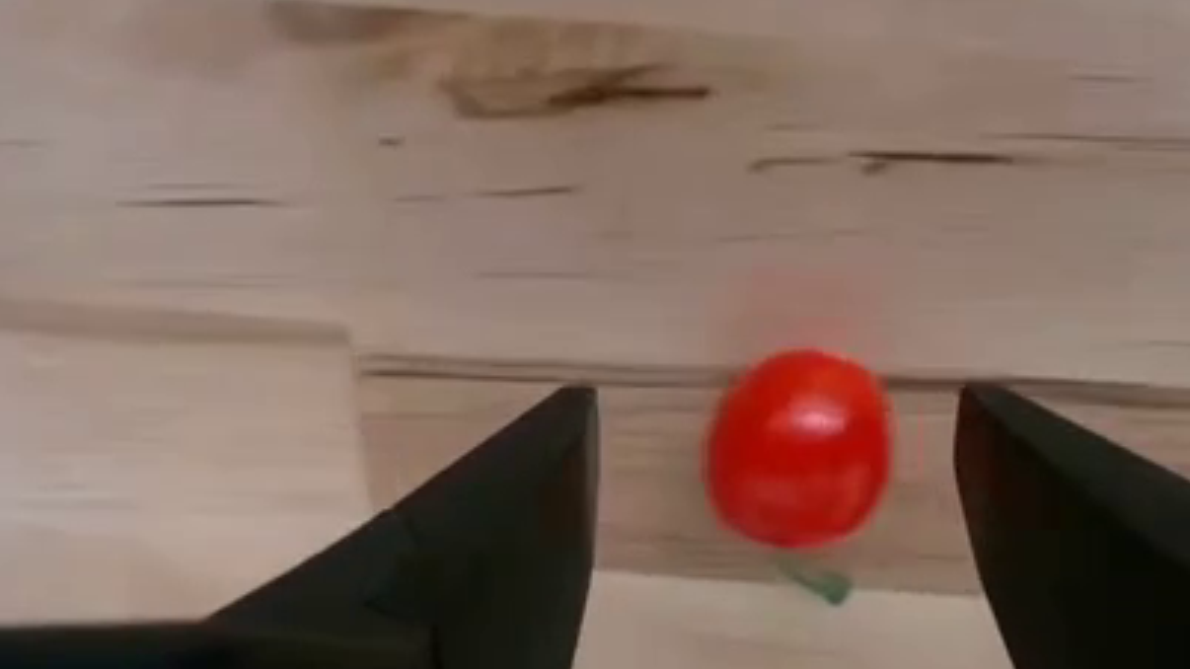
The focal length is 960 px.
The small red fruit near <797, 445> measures 1.0 inches across.
